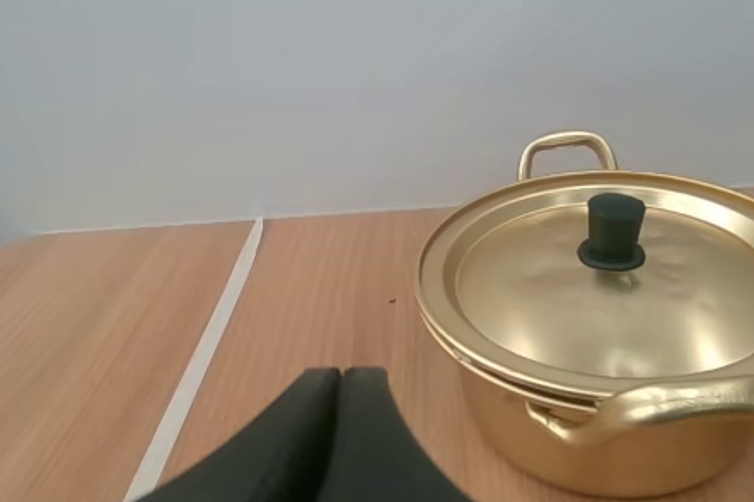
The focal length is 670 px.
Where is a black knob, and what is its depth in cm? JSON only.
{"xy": [614, 215], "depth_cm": 26.5}
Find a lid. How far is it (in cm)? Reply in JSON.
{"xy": [585, 284], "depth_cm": 26.7}
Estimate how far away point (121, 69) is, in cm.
45.3
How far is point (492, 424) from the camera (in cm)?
27.7
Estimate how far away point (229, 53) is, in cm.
44.5
